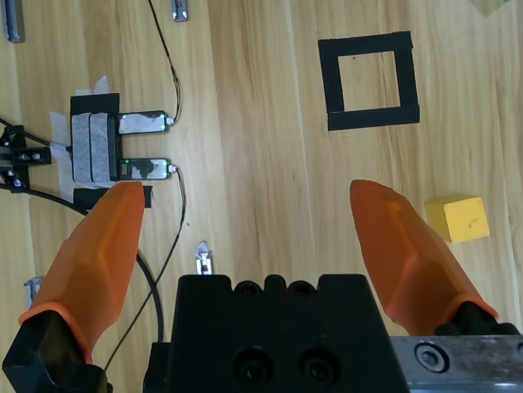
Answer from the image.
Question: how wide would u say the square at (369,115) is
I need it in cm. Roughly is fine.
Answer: 10 cm

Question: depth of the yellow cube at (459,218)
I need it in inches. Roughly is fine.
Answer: 15 in

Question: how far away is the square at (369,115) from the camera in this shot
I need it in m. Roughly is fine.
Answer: 0.41 m

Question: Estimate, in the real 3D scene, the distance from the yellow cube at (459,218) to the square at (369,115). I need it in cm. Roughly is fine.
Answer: 14 cm

